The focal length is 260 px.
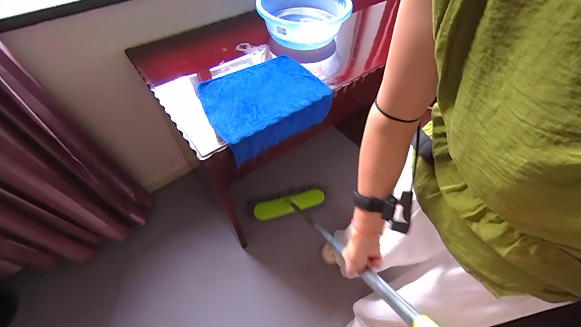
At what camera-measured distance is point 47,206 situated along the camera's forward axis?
2.970 feet

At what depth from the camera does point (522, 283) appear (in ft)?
1.150

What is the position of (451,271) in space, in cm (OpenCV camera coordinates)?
(27.8, 18.6, 44.4)

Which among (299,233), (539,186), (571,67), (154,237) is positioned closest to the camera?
(571,67)

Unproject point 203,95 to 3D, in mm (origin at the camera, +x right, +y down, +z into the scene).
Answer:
(-256, -199, 758)

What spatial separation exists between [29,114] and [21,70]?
126 mm

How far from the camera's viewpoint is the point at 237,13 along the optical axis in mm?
1102

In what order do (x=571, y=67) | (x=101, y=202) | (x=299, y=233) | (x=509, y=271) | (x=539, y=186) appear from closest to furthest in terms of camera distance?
(x=571, y=67)
(x=539, y=186)
(x=509, y=271)
(x=101, y=202)
(x=299, y=233)

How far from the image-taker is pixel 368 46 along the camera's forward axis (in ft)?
5.680

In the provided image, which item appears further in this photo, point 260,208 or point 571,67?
point 260,208

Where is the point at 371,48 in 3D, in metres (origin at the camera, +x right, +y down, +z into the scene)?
(0.545, -0.772, 1.733)

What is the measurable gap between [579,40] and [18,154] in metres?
1.131

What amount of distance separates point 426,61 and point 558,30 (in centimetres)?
12.9

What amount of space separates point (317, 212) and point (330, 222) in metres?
0.097

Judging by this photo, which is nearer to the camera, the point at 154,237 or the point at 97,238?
the point at 97,238

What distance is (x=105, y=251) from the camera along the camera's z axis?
3.857ft

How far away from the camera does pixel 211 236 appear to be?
1.333 m

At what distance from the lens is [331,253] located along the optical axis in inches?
46.00

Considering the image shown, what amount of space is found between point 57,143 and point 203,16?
2.222ft

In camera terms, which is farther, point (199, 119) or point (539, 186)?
point (199, 119)

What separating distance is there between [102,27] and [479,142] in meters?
1.053

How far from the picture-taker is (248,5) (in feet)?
3.704

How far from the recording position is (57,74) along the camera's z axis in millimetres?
908
